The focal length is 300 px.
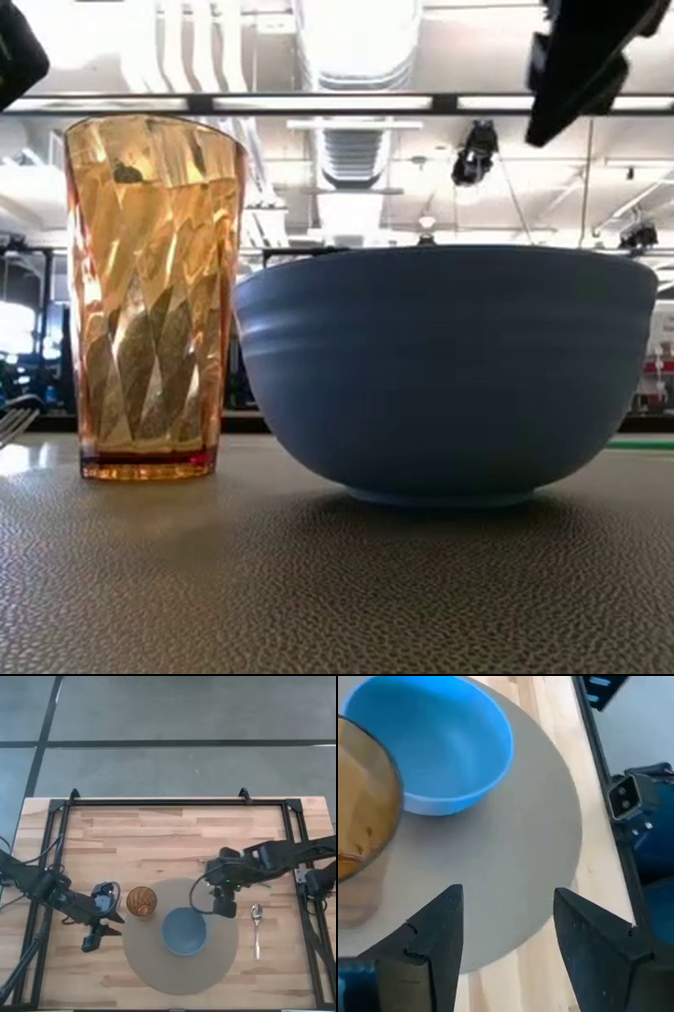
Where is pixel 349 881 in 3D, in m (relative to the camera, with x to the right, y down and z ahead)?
(-0.060, 0.014, 0.111)

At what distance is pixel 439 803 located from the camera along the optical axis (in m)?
0.236

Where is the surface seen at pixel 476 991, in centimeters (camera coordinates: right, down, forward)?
(-2.5, 12.6, 25.4)

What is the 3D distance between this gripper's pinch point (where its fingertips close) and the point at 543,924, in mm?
200

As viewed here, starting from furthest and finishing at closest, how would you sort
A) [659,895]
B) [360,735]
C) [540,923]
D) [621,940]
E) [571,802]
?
[659,895] > [571,802] > [540,923] > [360,735] > [621,940]

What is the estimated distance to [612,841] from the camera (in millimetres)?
372

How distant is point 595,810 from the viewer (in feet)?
1.258

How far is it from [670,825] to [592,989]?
663 mm

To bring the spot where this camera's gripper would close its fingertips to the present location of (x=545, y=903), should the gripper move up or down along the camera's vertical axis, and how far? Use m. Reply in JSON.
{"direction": "down", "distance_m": 0.040}

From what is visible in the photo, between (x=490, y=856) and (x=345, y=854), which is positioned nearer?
(x=345, y=854)

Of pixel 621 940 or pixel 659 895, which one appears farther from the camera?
pixel 659 895

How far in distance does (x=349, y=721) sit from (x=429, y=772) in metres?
0.179

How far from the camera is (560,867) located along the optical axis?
1.085 feet

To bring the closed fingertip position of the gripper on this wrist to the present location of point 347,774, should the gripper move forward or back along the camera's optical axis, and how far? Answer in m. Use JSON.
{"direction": "forward", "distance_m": 0.049}

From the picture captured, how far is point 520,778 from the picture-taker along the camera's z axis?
0.362 m

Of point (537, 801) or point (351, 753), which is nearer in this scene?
point (351, 753)

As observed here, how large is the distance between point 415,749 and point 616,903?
27.4 cm

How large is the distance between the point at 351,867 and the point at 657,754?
2.038 metres

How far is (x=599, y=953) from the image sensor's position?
0.243ft

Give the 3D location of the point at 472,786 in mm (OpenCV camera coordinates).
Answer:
(-34, -59, 309)

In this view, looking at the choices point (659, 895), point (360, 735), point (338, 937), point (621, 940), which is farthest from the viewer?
point (659, 895)

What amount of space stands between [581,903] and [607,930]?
0.060 feet

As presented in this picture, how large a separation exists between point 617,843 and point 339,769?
0.312 metres

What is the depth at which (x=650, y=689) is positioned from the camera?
217.4 centimetres

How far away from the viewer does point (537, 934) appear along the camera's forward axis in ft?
0.960

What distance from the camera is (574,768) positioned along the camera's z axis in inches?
15.79

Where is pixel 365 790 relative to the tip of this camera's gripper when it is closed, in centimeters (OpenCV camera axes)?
(-8.2, -5.1, 5.6)
